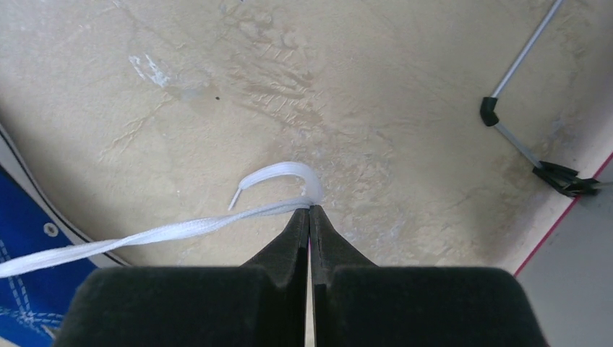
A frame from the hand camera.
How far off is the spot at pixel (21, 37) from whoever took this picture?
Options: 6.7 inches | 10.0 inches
6.7 inches
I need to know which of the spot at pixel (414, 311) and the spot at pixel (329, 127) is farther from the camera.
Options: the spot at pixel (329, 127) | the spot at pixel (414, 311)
the spot at pixel (329, 127)
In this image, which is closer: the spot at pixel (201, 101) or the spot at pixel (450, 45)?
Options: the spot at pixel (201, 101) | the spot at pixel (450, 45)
the spot at pixel (201, 101)
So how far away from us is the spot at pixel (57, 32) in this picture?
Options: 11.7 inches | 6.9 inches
6.9 inches
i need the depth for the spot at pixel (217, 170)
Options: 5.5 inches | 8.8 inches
8.8 inches
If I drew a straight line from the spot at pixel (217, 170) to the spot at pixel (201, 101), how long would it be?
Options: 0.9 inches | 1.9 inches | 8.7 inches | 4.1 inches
1.9 inches
